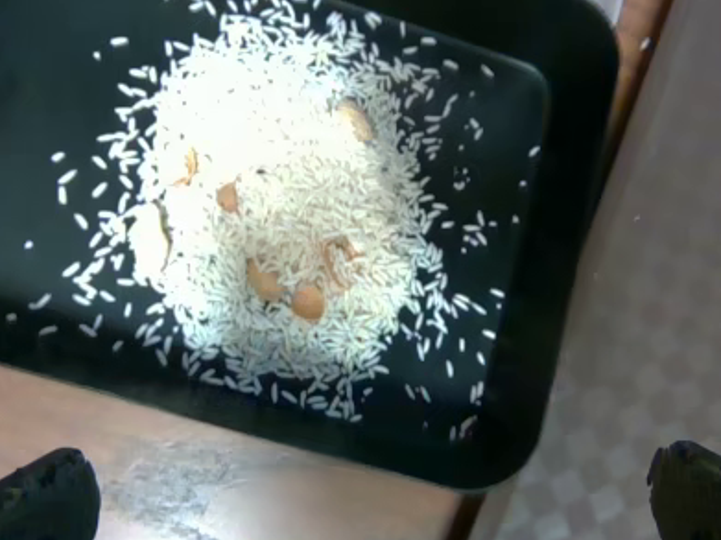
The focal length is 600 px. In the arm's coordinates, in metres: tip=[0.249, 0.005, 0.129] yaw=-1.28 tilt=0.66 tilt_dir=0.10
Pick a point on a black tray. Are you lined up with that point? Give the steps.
Black tray: pixel (528, 303)
Spot straight below the gripper: (315, 426)
Error right in the image ≈ 0.082 m
Error up in the image ≈ 0.047 m
Image right, in the arm's axes = (cos(yaw), sin(yaw)) = (cos(-1.28), sin(-1.28)) = (0.287, -0.958)
Image up, in the arm's axes = (-sin(yaw), cos(yaw)) = (0.958, 0.287)
Move = error right · image right + error up · image up = 0.082 · (0.287, -0.958) + 0.047 · (0.958, 0.287) = (0.069, -0.065) m
New position = tip + move = (0.249, 0.005) + (0.069, -0.065) = (0.318, -0.060) m
Distance to move = √(0.069² + (-0.065)²) = 0.095 m
Lined up (within 0.02 m)? 0.095 ≥ 0.02, so no
